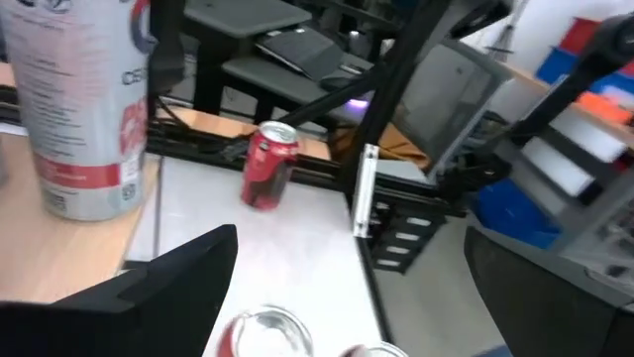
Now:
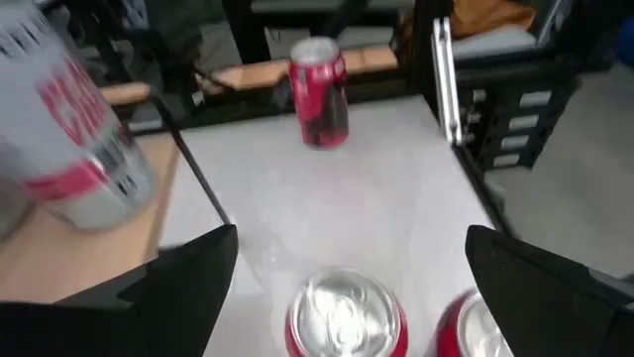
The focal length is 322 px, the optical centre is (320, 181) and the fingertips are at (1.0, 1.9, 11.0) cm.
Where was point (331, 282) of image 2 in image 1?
[263, 317]
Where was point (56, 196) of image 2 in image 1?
[70, 181]
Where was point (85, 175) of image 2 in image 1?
[109, 174]
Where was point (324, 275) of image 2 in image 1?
[260, 310]
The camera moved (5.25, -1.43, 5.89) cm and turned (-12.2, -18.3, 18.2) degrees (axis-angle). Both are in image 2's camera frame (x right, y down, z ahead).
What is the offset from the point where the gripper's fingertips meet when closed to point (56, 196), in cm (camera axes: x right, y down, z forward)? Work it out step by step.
Match in image 1: (70, 181)
Lens distortion: small
Without the rotation = (70, 181) rotated by (12.2, 18.3, -18.2) degrees = (205, 169)
Shift in x = 205 - 56 = 149 px
Pixels from centre = 205 - 320 = -115 px
Depth = (focal length × move right - pixels from centre × move ahead) / shift = (322 × 5.25 - (-115) × 5.89) / 149 = (1690.5 - (-677.35)) / 149 = 2367.85 / 149 = 15.9 cm
Right of the camera ≈ -13.2 cm
Down from the camera ≈ 0.8 cm
From the fingertips = (right, down, depth) - fingertips = (-13.2, 0.8, 15.9) - (1.0, 1.9, 11.0) = (-14.2, -1.1, 4.9) cm
Between the fingers? no
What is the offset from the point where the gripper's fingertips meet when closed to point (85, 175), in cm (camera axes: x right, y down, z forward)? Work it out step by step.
Match in image 1: (109, 174)
Lens distortion: small
Without the rotation = (109, 174) rotated by (12.2, 18.3, -18.2) degrees = (229, 154)
Shift in x = 229 - 85 = 144 px
Pixels from centre = 229 - 320 = -91 px
Depth = (focal length × move right - pixels from centre × move ahead) / shift = (322 × 5.25 - (-91) × 5.89) / 144 = (1690.5 - (-535.99)) / 144 = 2226.49 / 144 = 15.5 cm
Right of the camera = (x - centre x) × depth / focal length = (85 - 320) × 15.5 / 322 = -11.3 cm
Down from the camera = (y - centre y) × depth / focal length = (175 - 181) × 15.5 / 322 = -0.3 cm
From the fingertips = (right, down, depth) - fingertips = (-11.3, -0.3, 15.5) - (1.0, 1.9, 11.0) = (-12.3, -2.2, 4.5) cm
Between the fingers? no
